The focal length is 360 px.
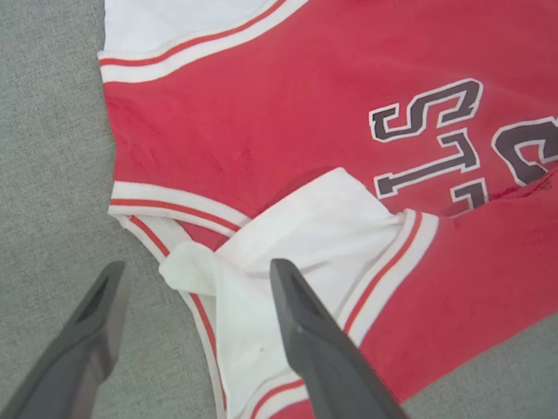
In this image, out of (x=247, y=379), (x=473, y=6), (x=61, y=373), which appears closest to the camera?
(x=61, y=373)

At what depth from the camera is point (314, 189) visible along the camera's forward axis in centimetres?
20.2

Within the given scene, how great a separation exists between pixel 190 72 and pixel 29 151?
0.106 meters

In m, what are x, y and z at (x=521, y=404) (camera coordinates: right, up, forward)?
(0.144, -0.118, 0.240)

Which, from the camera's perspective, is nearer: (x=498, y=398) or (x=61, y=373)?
(x=61, y=373)

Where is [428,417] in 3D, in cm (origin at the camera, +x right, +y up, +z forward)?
(8.5, -12.0, 22.3)

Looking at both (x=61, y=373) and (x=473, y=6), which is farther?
(x=473, y=6)

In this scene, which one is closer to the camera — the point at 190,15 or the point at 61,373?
the point at 61,373

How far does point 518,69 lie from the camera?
0.259 m

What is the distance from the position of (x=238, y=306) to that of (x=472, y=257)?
13.0 centimetres

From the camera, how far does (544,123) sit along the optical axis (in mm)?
246

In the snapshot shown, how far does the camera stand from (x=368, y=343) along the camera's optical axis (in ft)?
0.655

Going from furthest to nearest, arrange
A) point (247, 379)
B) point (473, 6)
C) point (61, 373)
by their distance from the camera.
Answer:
point (473, 6)
point (247, 379)
point (61, 373)

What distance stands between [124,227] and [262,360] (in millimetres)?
101

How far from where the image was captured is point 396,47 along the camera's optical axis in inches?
9.59

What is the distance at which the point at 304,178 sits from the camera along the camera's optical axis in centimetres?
21.1

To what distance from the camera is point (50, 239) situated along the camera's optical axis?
7.08 inches

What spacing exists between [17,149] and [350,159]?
195 millimetres

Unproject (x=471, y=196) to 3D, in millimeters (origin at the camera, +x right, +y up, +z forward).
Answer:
(109, 8, 231)

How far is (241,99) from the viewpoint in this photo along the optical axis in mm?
209

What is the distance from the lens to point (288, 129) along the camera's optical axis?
0.699 ft

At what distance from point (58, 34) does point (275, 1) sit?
139 mm

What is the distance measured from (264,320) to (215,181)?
0.254 ft
